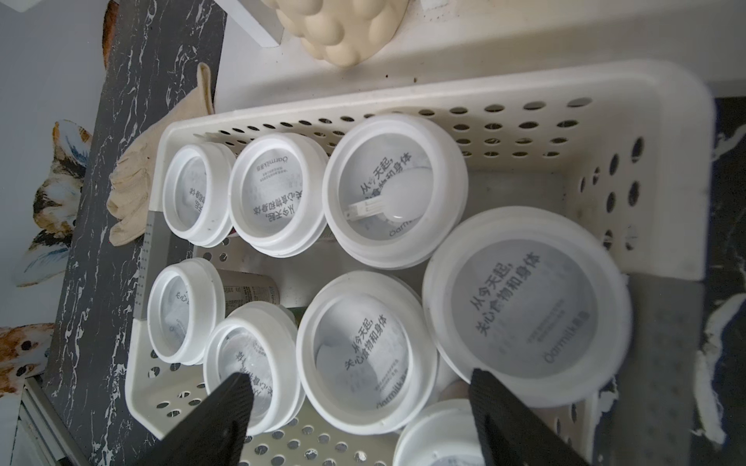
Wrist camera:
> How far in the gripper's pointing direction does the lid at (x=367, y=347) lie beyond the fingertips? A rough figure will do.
3 cm.
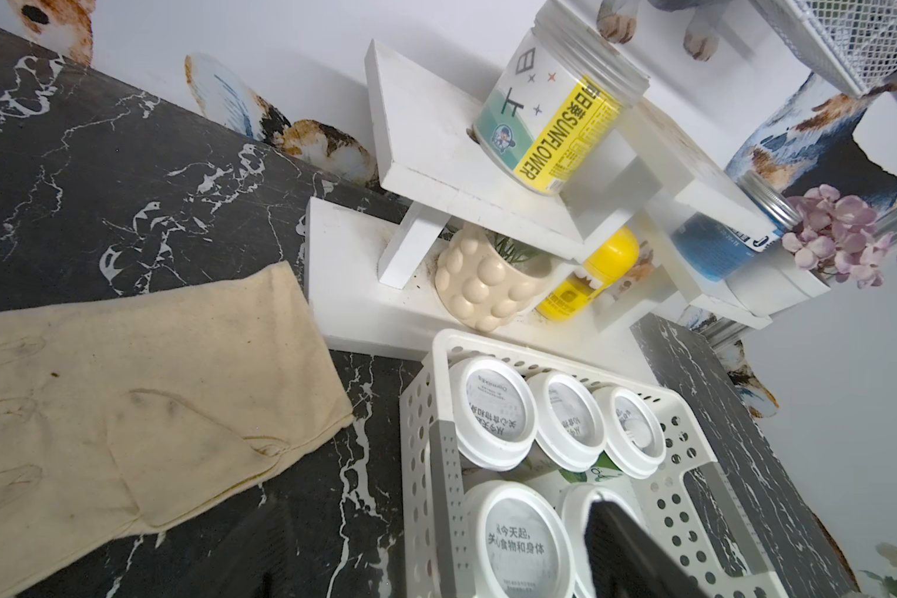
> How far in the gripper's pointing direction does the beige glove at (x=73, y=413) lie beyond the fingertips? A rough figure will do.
9 cm.
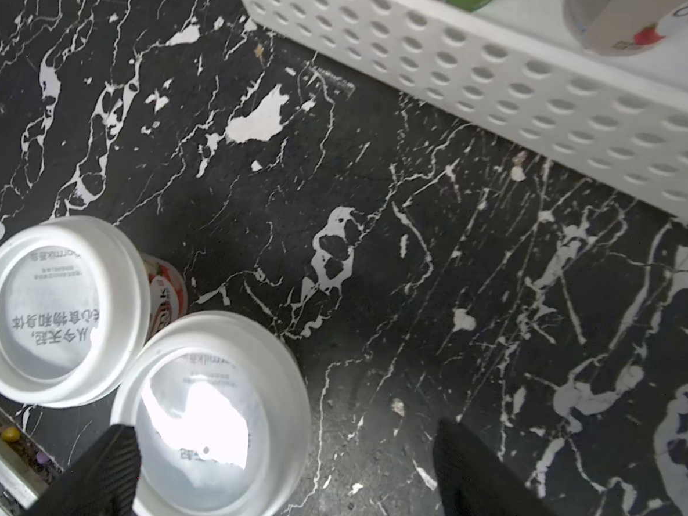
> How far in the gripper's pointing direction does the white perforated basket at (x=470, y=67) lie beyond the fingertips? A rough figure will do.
10 cm.
